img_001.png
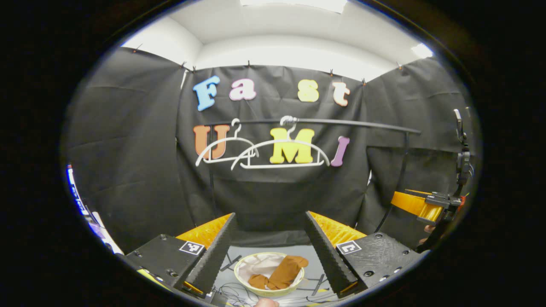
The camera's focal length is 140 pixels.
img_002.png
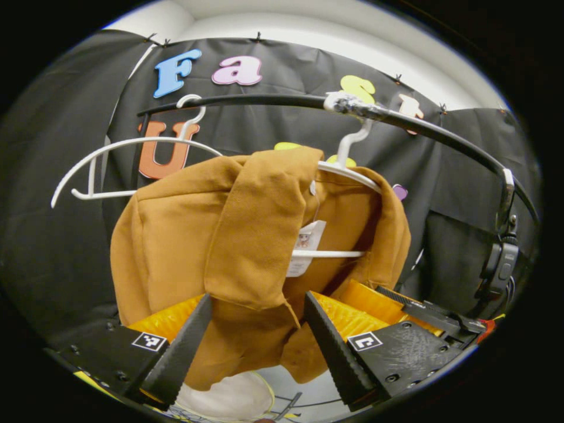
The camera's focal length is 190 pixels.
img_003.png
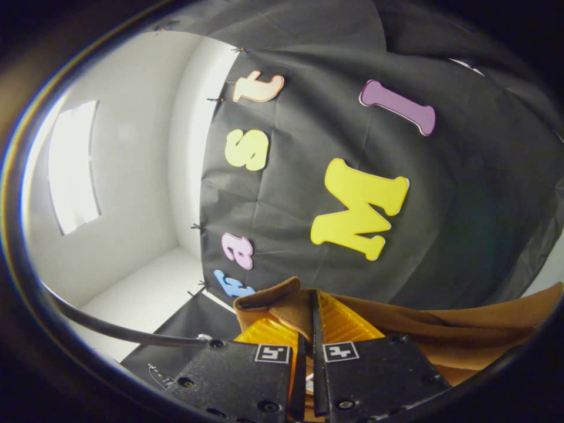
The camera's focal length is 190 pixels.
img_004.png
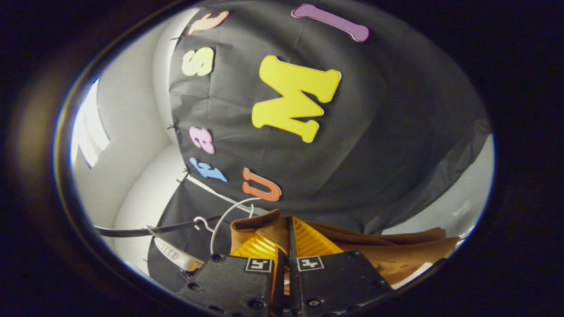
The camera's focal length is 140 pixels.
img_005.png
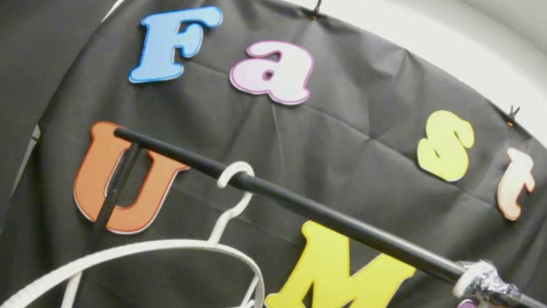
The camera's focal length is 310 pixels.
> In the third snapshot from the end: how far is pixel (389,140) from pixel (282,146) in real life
39.5cm
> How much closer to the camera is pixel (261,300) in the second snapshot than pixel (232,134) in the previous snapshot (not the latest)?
54.8cm
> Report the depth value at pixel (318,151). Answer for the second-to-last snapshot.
57.9cm
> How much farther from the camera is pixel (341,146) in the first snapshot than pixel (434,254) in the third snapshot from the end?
47.3cm
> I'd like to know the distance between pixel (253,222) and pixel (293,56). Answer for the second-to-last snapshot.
52.5cm
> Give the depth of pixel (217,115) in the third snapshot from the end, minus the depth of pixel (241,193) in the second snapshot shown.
73.3cm
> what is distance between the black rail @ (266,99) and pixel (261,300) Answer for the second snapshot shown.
21.5cm
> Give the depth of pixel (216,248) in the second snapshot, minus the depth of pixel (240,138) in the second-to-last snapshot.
-54.1cm
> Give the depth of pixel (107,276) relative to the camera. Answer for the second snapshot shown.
64.4cm
